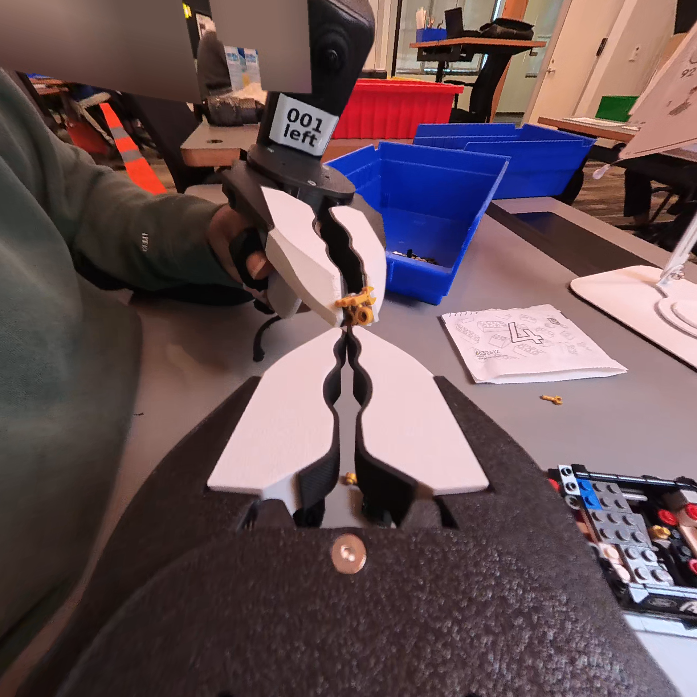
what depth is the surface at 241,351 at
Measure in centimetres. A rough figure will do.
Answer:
Measured from the camera, the surface at 241,351 is 27 cm away.
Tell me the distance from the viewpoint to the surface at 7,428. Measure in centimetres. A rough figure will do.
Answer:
From the lens, the surface at 7,428 is about 14 cm away.
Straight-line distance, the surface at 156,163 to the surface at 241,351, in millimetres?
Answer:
Measured in 3D, the distance from the surface at 156,163 to the surface at 241,351 is 4113 mm.
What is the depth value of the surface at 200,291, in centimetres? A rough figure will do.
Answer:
The depth of the surface at 200,291 is 34 cm.
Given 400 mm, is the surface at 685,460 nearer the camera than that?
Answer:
Yes
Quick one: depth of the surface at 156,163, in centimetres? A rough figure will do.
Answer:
The range from the camera to the surface at 156,163 is 322 cm.
